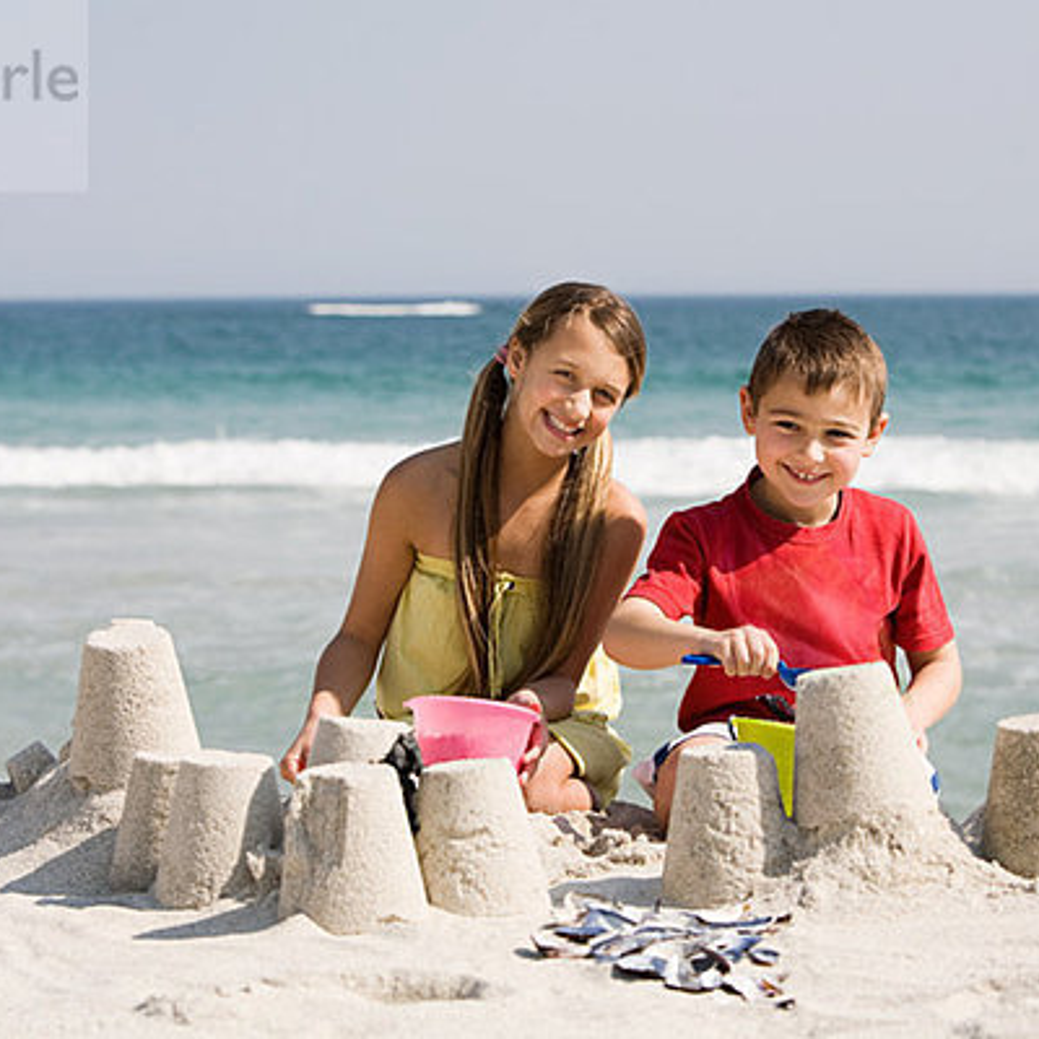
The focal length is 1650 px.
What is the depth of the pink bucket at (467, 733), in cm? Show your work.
Opposite edges: (412, 730), (542, 735)
True size: about 25.9 cm
Size in the image = sqrt((542 - 412)^2 + (735 - 730)^2) = 130 px
Depth = focal length * true size / size in the image = 1650 * 25.9 / 130 = 328.7 cm
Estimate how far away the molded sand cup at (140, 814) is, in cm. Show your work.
Opposite edges: (157, 754), (127, 892)
True size: about 27.3 cm
Size in the image = sqrt((157 - 127)^2 + (892 - 754)^2) = 141 px
Depth = focal length * true size / size in the image = 1650 * 27.3 / 141 = 319.5 cm
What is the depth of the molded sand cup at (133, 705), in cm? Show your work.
Opposite edges: (121, 619), (121, 788)
True size: about 34.5 cm
Size in the image = 788 - 619 = 169 px
Depth = focal length * true size / size in the image = 1650 * 34.5 / 169 = 336.8 cm
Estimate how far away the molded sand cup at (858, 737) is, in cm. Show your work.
Opposite edges: (867, 663), (867, 823)
True size: about 28.6 cm
Size in the image = 823 - 663 = 160 px
Depth = focal length * true size / size in the image = 1650 * 28.6 / 160 = 294.9 cm
